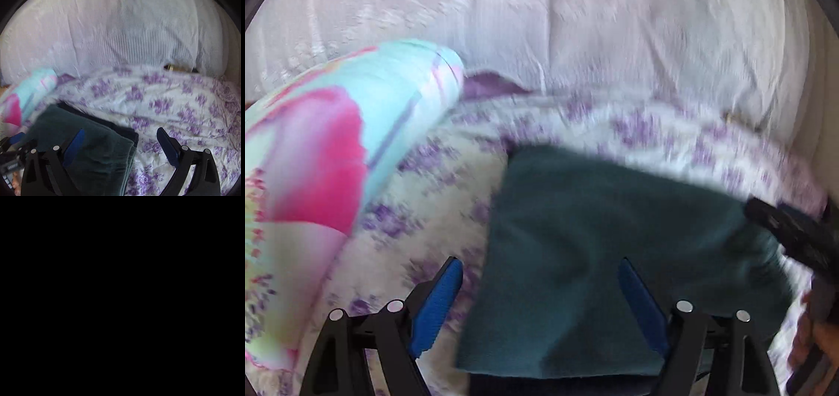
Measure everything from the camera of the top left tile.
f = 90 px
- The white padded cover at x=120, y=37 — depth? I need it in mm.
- 211 millimeters
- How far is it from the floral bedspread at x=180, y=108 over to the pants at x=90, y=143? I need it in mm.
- 190 millimeters
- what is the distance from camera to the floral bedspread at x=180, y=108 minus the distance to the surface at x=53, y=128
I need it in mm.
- 50 millimeters
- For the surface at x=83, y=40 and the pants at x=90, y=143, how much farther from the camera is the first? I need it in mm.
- 129 millimeters
